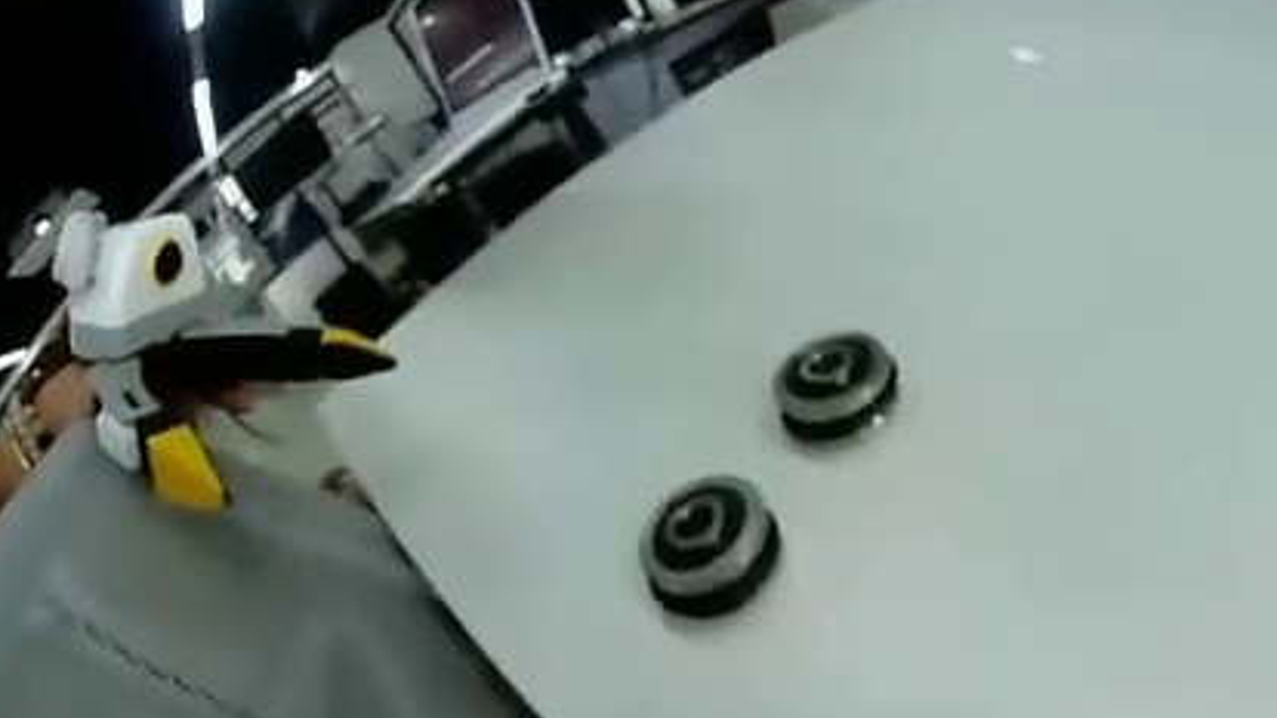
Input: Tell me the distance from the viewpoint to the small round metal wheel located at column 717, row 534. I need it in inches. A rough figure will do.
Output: About 7 inches
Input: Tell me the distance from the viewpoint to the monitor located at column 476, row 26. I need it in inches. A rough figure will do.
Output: About 27 inches
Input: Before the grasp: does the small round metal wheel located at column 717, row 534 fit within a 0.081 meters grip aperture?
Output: Yes
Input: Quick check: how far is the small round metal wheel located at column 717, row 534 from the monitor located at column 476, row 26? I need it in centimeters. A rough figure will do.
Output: About 84 centimeters
